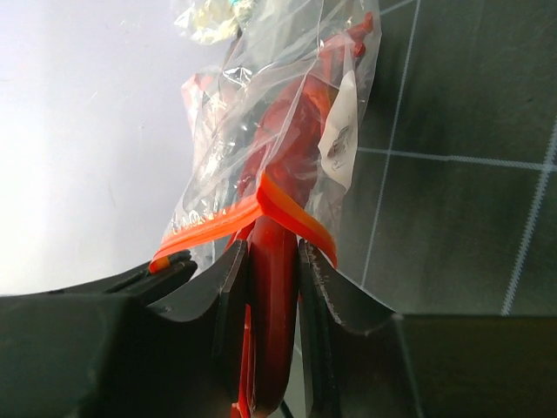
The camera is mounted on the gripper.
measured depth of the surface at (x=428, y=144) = 8.5 inches
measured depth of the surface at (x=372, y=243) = 10.2 inches
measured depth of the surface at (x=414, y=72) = 9.1 inches
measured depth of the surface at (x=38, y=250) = 27.7 inches
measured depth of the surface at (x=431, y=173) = 8.4 inches
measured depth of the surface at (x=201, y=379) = 2.5 inches
